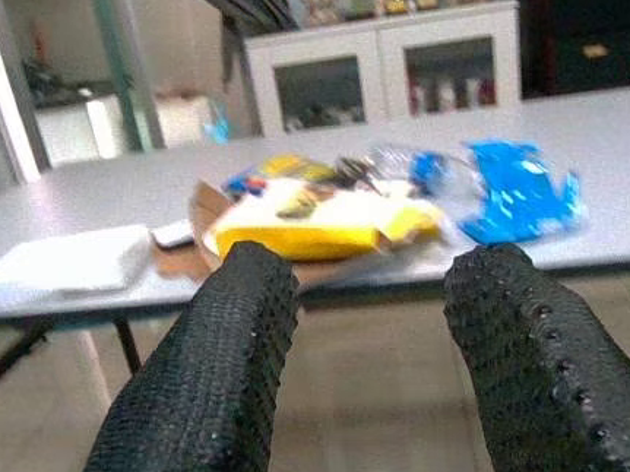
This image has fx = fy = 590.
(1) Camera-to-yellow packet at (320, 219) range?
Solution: Roughly 0.496 m from the viewpoint.
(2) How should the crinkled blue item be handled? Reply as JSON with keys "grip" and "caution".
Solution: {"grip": "pinch a raised fold gently", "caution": "it looks like thin plastic, so it may slip or tear"}
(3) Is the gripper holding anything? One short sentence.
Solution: No, the gripper's fingers are open with nothing between them.
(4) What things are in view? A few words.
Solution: Table, blue plastic, yellow and white packaging, white box-like item, cabinet
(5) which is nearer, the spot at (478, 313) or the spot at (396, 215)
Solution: Closer: the spot at (478, 313)
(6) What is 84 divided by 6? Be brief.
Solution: It's 14
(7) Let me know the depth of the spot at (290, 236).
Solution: Somewhere near 0.489 m.
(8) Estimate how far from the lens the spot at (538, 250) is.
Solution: The spot at (538, 250) sits about 0.464 m away.
